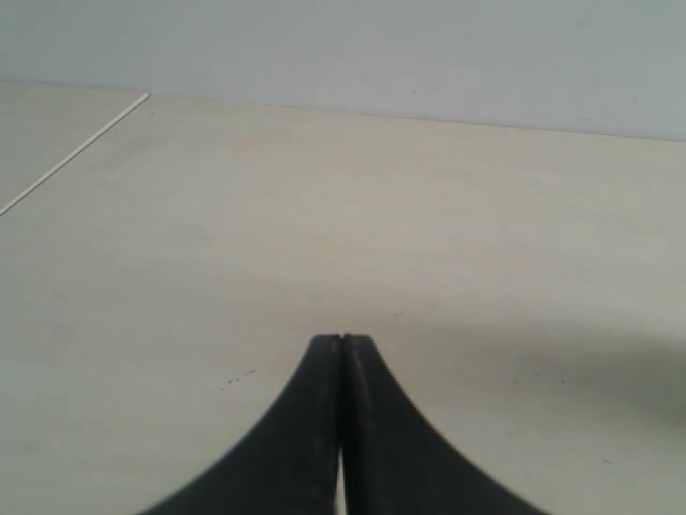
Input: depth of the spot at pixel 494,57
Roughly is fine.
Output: I'd say 24 inches.
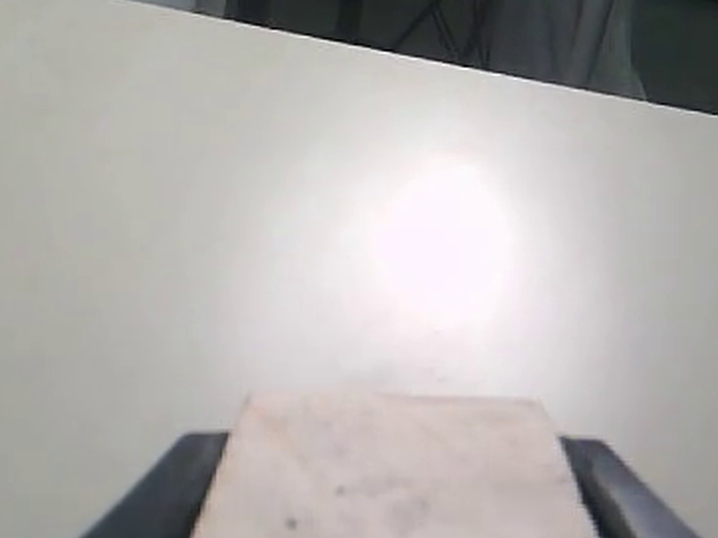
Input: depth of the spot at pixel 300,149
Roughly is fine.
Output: I'd say 27 inches.
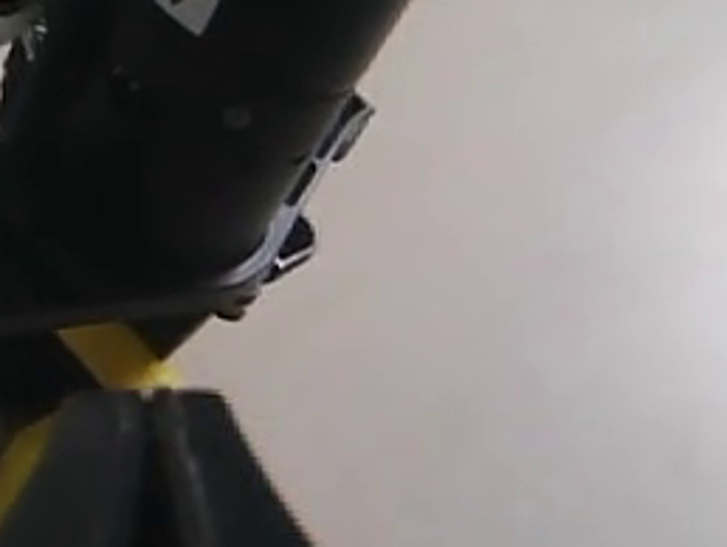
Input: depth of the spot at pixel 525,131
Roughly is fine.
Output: I'd say 28 inches.
